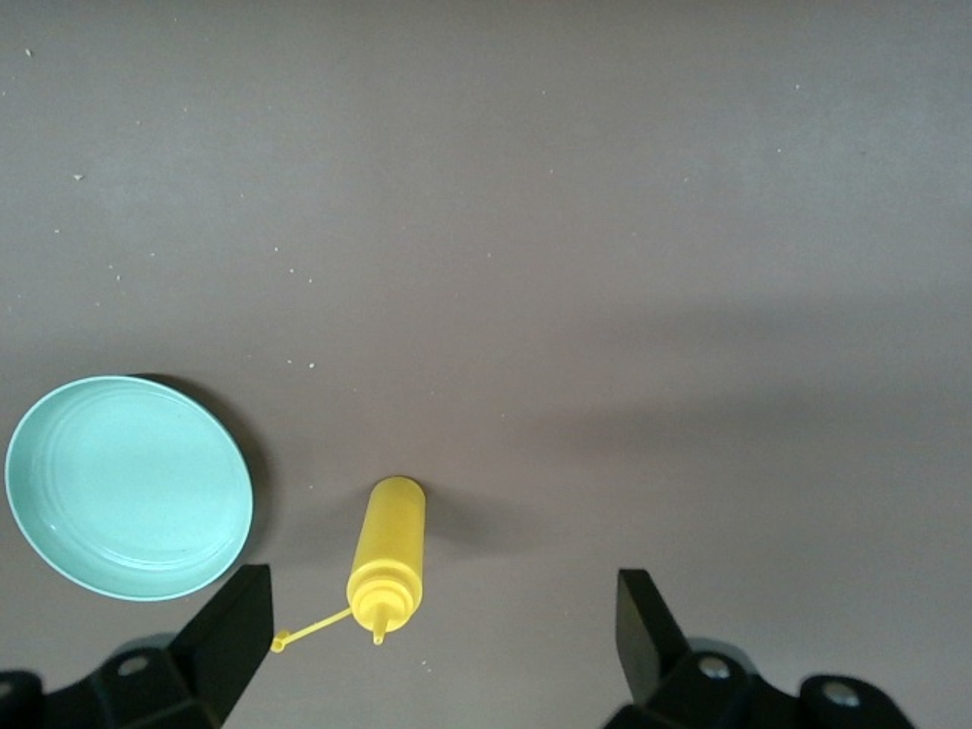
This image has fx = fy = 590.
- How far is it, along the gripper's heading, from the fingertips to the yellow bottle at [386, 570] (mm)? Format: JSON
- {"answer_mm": 191}
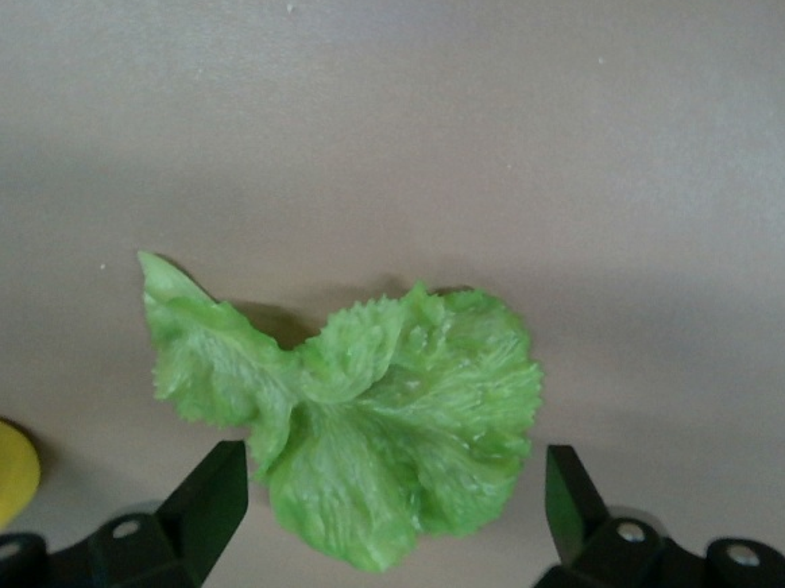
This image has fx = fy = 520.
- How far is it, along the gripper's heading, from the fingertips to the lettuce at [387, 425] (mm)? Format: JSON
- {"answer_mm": 42}
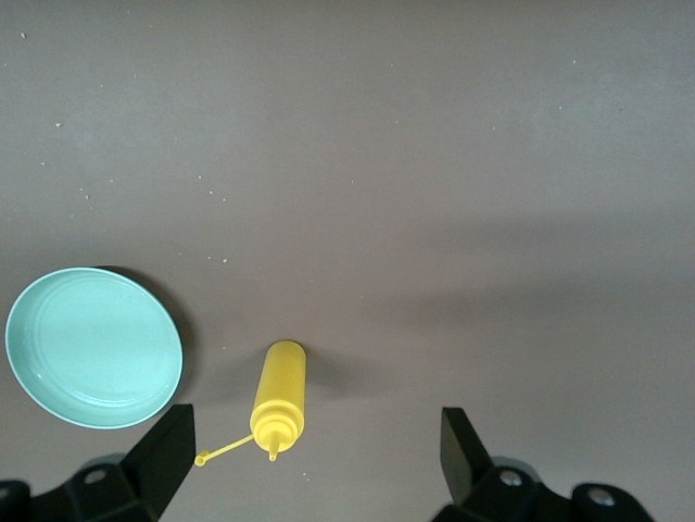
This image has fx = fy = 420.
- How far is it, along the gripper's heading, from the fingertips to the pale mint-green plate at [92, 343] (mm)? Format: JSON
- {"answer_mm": 329}
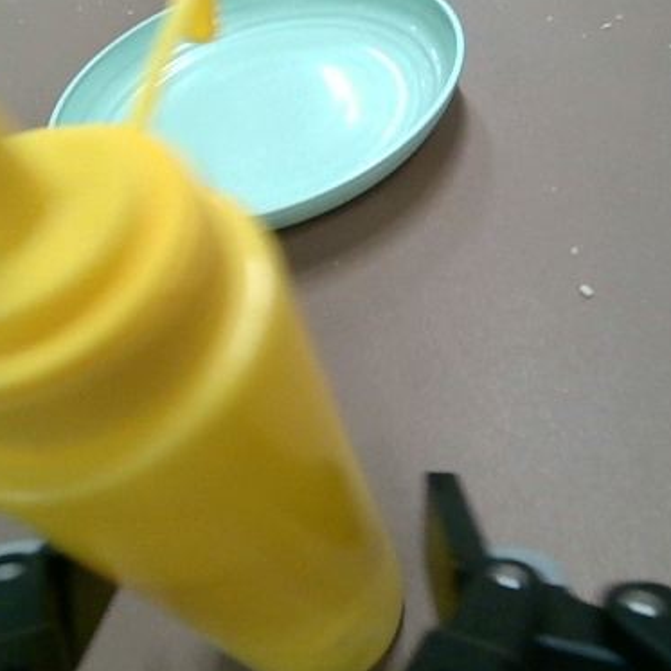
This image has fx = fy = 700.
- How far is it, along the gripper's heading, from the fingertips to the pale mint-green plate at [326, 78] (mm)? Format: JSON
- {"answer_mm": 199}
